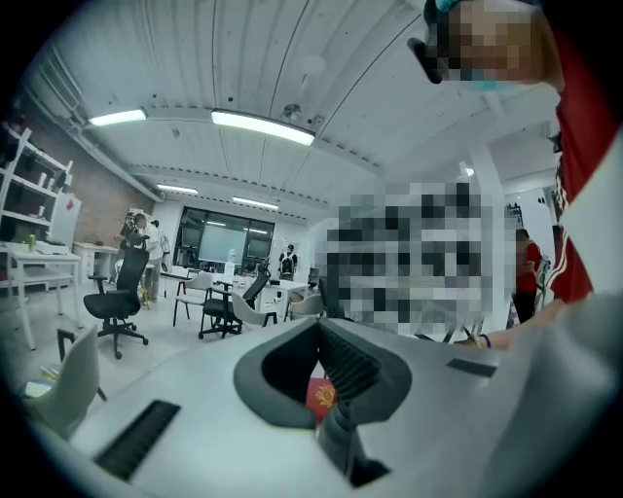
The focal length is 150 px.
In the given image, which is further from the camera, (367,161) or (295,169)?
(295,169)

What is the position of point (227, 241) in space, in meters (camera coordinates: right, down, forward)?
(-3.024, -0.186, 4.660)

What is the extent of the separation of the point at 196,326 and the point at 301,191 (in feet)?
11.252

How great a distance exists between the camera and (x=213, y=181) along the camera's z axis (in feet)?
9.625

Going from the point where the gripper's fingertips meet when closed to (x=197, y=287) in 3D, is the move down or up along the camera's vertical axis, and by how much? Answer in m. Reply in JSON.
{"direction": "down", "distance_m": 0.553}

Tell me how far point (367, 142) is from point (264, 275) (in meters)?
2.366

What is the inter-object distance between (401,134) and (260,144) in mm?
2098

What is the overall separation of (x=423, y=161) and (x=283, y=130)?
2.136 meters

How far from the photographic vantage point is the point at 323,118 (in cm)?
147.9

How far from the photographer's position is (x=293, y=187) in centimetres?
334.4

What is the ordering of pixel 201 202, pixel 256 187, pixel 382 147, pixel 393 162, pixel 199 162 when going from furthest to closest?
1. pixel 201 202
2. pixel 256 187
3. pixel 199 162
4. pixel 393 162
5. pixel 382 147

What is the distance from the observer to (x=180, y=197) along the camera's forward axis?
4009 mm

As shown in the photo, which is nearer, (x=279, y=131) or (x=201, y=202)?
(x=279, y=131)

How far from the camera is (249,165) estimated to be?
8.484 feet

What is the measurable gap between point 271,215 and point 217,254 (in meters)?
2.311

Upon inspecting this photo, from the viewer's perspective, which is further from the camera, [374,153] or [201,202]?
[201,202]

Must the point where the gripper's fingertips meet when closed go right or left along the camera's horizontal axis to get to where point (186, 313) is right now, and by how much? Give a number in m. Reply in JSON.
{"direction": "left", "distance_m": 2.139}

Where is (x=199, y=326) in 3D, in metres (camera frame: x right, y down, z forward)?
(-1.672, 1.152, 1.653)

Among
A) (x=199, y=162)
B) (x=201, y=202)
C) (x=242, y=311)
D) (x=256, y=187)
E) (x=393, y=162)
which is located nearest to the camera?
(x=242, y=311)

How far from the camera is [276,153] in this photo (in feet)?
7.305

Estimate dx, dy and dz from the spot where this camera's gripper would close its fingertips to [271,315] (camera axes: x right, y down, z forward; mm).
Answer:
(-426, 607, 1197)

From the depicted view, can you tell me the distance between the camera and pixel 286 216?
195.44 inches

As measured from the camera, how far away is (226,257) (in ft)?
15.198

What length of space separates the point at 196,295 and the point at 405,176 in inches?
156.91

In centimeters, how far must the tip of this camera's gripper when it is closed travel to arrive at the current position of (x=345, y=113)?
210.7

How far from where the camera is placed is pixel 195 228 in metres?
4.308

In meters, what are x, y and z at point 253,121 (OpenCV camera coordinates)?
(-0.643, -1.332, 1.202)
